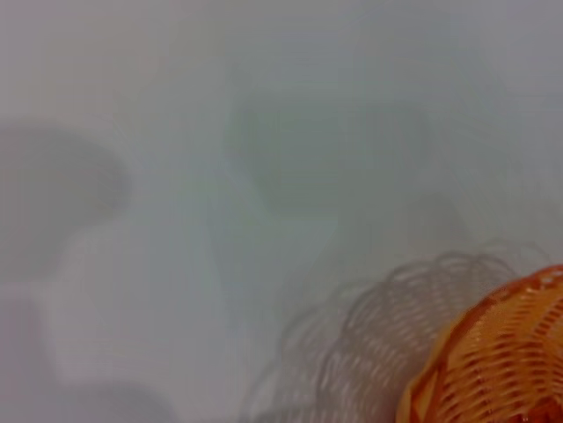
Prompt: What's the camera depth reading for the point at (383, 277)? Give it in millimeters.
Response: 243 mm

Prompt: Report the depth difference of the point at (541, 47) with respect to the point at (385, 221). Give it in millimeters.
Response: 114 mm

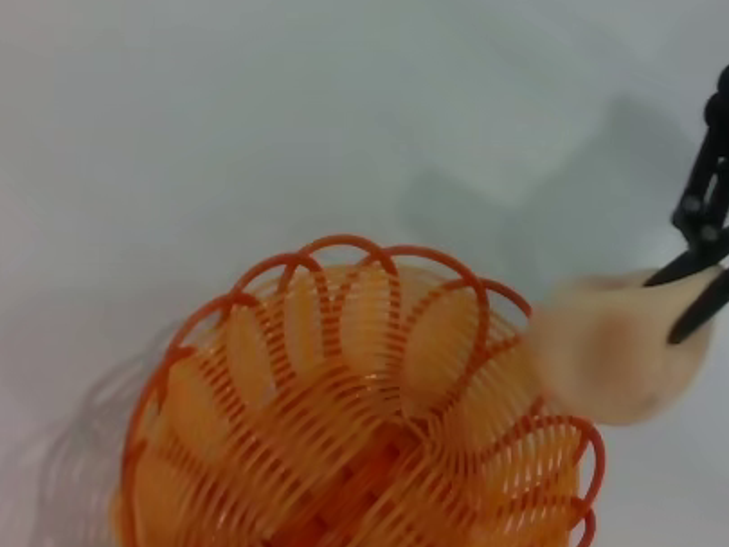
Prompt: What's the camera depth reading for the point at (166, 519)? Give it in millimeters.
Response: 311 mm

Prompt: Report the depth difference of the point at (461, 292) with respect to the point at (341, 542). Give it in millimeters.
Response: 63 mm

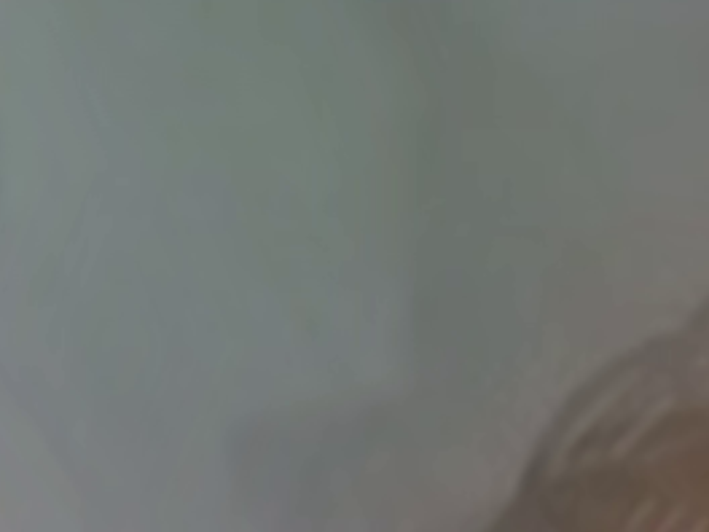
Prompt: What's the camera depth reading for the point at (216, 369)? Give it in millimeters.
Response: 204 mm

